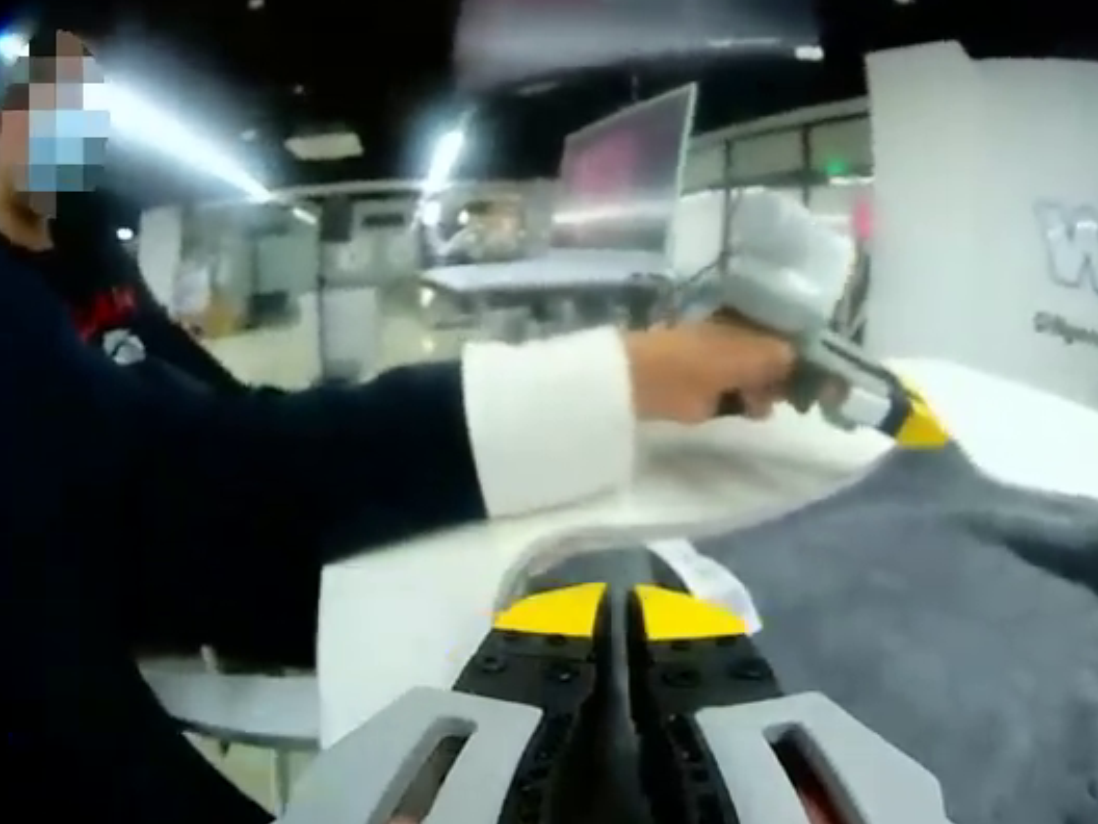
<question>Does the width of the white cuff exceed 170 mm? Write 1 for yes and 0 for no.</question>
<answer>0</answer>
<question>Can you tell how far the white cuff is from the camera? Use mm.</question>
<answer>217 mm.</answer>
